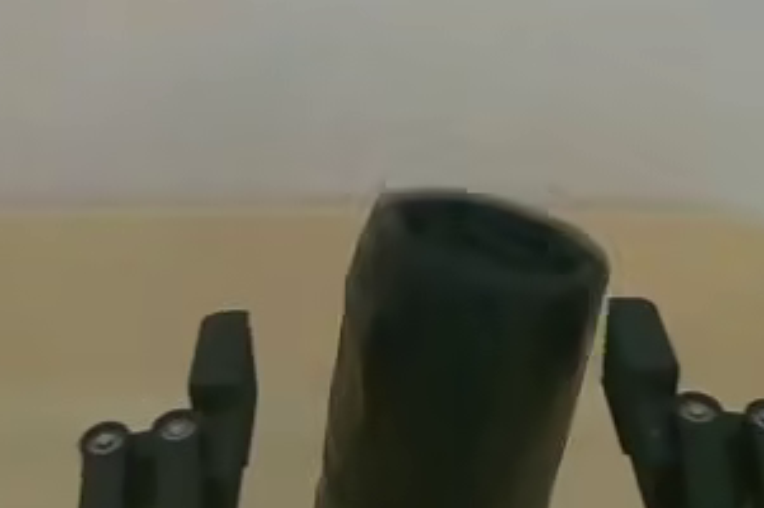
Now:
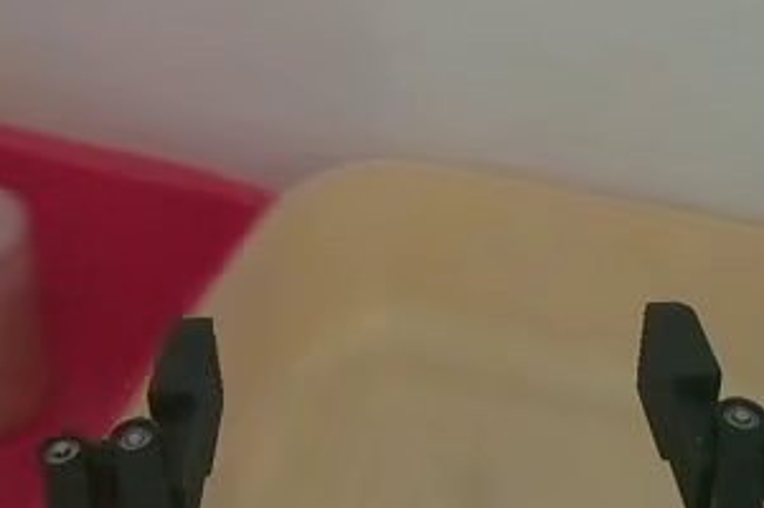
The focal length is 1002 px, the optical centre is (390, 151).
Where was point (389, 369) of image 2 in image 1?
out of view
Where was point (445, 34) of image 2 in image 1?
out of view
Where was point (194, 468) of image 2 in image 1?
on the gripper
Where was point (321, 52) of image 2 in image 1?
out of view
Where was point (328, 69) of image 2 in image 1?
out of view
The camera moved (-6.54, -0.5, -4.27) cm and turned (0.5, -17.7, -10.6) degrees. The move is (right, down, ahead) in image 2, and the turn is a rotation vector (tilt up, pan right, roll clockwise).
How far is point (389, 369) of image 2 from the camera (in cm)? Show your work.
Same point in image 1: out of view, so can't triangulate
Estimated depth ~ 40.0 cm
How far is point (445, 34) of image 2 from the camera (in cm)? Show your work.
Same point in image 1: out of view, so can't triangulate
Estimated depth ~ 37.4 cm
